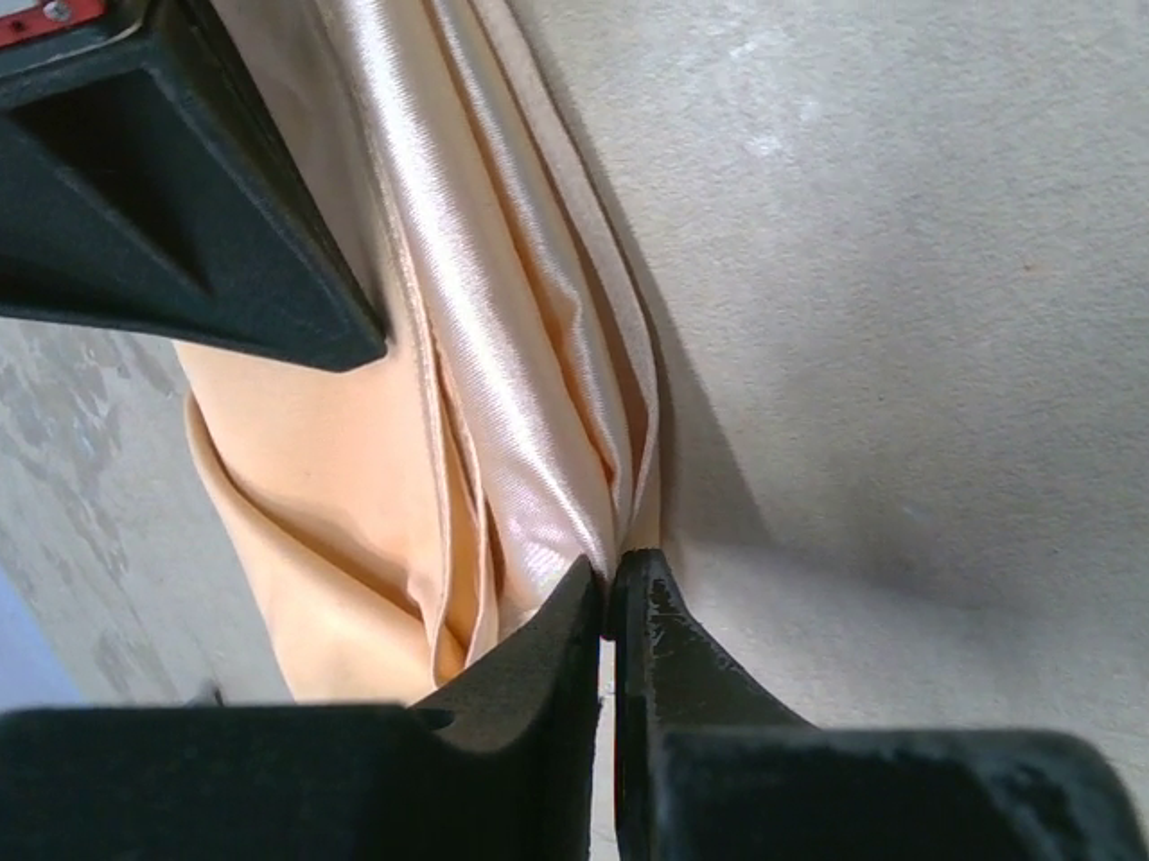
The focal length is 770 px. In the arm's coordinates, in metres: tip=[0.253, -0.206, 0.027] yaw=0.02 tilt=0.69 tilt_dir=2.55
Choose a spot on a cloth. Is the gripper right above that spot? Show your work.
Cloth: at (422, 476)
Where the gripper would land: (669, 531)
Error right in the image ≈ -0.062 m
Error up in the image ≈ -0.002 m
Image right, in the arm's axes = (cos(yaw), sin(yaw)) = (cos(0.02), sin(0.02)) = (1.000, 0.020)
Image up, in the arm's axes = (-sin(yaw), cos(yaw)) = (-0.020, 1.000)
Move = error right × image right + error up × image up = -0.062 × (1.000, 0.020) + (-0.002) × (-0.020, 1.000) = (-0.062, -0.003) m
Target = tip + move = (0.253, -0.206) + (-0.062, -0.003) = (0.191, -0.209) m
Length of the move = √((-0.062)² + (-0.003)²) = 0.062 m
Lined up (within 0.02 m)? 0.062 ≥ 0.02, so no
